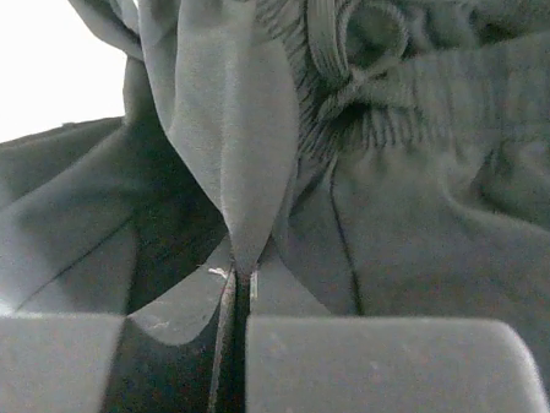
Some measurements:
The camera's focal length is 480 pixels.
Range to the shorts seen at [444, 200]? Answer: ~0.180 m
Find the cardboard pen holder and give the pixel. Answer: no cardboard pen holder in this image
